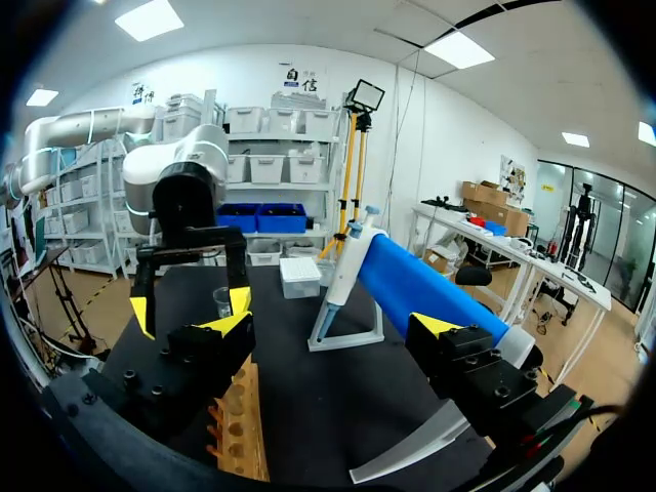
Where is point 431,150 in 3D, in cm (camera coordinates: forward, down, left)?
(253.5, -121.4, -133.4)

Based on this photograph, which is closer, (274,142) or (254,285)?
(254,285)

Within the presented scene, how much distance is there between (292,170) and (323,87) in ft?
3.881

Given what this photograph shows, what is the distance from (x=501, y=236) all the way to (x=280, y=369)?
205.5cm

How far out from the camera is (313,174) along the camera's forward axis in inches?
67.86

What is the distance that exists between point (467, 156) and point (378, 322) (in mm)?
3391

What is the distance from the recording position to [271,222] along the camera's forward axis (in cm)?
174.4

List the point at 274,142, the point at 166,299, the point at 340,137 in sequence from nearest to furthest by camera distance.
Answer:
1. the point at 166,299
2. the point at 340,137
3. the point at 274,142

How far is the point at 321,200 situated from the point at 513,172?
385.6cm

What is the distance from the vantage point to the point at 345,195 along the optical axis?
1830 mm

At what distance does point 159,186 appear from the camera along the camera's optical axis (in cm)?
15.1

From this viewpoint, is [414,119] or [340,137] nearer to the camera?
[340,137]

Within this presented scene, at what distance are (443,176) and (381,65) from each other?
5.773 feet

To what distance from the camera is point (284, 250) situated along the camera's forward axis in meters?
2.118

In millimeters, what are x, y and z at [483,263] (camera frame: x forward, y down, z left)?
(2547, 347, -2166)

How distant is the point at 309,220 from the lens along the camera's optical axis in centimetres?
194.9

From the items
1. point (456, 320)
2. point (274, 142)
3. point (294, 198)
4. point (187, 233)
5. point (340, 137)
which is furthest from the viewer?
point (294, 198)

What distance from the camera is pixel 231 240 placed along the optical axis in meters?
0.212

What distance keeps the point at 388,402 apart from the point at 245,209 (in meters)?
2.164

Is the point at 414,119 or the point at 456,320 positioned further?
the point at 414,119

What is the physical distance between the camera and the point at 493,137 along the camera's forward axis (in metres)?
2.725

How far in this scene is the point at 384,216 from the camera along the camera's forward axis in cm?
266.0

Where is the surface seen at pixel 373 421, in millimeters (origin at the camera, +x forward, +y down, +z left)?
(247, 288, -65)
